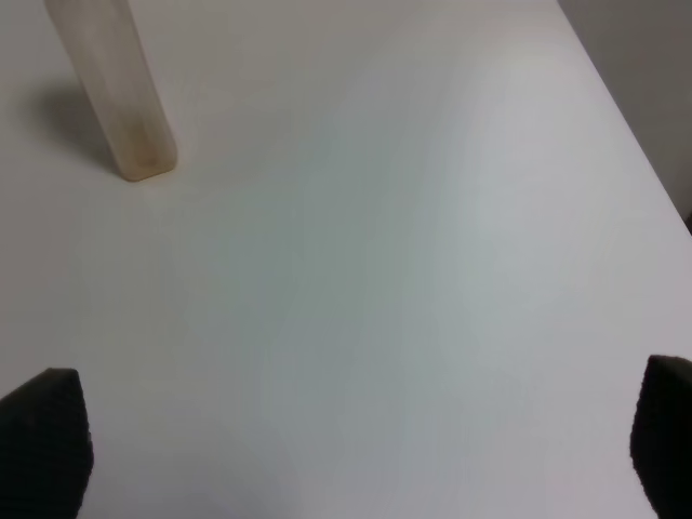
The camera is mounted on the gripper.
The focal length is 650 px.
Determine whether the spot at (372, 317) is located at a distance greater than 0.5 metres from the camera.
Nope
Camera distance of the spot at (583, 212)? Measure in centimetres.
44.0 centimetres
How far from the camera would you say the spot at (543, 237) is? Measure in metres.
0.427 metres
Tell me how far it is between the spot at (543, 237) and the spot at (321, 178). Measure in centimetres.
15.6 centimetres
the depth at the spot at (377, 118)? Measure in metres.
0.499 metres
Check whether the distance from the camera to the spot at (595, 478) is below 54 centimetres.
Yep
